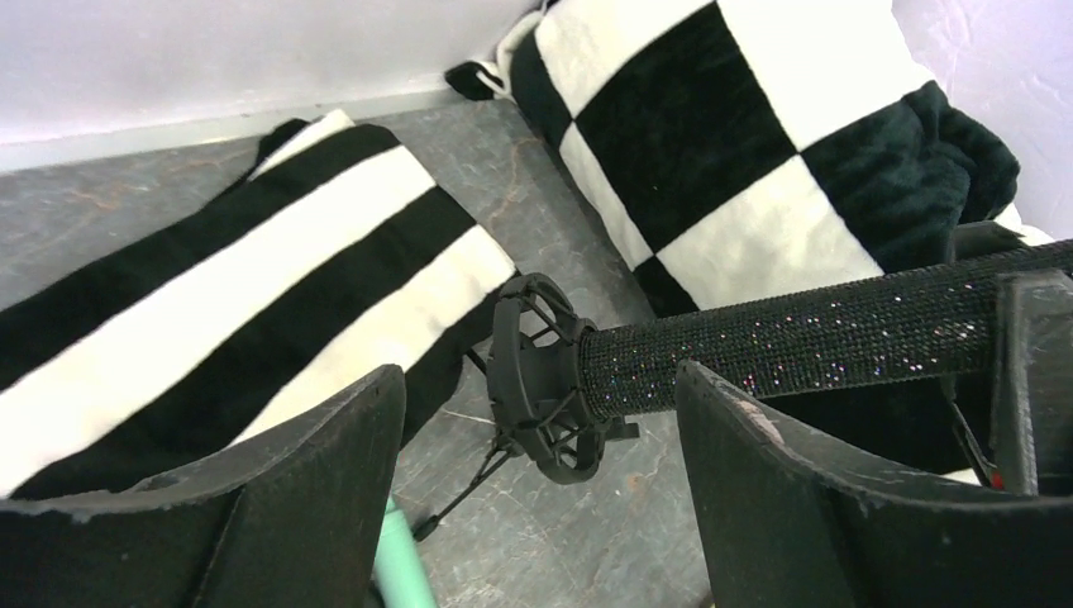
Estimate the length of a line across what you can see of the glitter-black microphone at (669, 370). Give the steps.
Physical size ~ 17.9 cm
Edge pixels: (488, 382), (993, 350)
Size in pixels = sqrt((993 - 488)**2 + (382 - 350)**2) = 506 px
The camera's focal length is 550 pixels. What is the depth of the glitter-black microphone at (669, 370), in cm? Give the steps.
Depth = focal length * physical size / size in pixels = 550 * 17.9 / 506 = 19.5 cm
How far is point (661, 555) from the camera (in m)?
0.521
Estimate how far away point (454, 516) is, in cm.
44.6
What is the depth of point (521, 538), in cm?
46.5
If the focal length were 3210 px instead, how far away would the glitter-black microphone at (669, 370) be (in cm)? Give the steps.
Depth = focal length * physical size / size in pixels = 3210 * 17.9 / 506 = 113.6 cm
